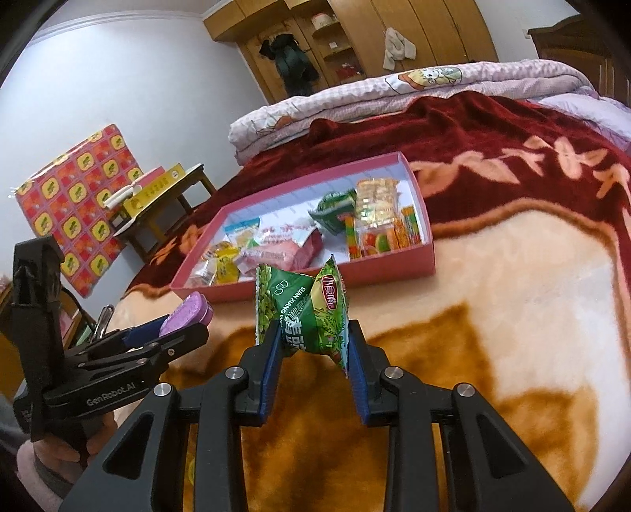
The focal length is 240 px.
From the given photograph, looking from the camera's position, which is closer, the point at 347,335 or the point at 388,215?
the point at 347,335

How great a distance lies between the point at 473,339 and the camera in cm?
12.1

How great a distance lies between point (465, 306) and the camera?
0.456 feet

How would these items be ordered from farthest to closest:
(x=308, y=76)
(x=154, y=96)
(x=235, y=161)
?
1. (x=308, y=76)
2. (x=235, y=161)
3. (x=154, y=96)

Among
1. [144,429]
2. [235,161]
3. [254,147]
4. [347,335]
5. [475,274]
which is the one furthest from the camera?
[235,161]

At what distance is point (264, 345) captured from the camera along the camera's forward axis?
94mm

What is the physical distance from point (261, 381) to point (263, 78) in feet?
12.403

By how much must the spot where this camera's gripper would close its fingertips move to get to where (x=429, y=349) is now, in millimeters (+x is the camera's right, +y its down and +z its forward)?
(68, 16, 2)

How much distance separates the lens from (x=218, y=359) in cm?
19.2

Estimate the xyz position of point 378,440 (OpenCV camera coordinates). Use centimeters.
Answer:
(3.4, 9.7, 10.5)

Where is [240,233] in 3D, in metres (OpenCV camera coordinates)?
(-0.092, -0.037, 0.282)

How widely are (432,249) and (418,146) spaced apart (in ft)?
1.031

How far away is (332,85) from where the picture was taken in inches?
98.50

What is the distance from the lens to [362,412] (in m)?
0.067

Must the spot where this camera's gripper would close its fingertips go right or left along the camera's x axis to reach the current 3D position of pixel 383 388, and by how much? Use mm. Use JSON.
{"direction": "right", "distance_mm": 21}

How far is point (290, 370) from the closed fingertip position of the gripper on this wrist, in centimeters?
5.4

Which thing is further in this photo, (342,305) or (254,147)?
(254,147)

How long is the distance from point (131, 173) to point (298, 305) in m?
1.756

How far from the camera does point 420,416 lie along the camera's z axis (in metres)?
0.053

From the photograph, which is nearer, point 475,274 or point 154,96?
point 475,274

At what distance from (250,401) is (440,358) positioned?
0.112 meters

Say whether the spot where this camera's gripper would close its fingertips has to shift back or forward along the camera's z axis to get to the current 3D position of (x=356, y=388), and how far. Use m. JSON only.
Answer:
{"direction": "back", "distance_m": 0.051}

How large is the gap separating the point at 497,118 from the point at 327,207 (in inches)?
18.22

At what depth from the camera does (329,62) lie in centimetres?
225.0

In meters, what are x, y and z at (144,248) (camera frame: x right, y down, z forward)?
(-1.091, -0.103, 1.254)

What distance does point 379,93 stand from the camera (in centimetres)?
77.6

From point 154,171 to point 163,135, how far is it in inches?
19.29
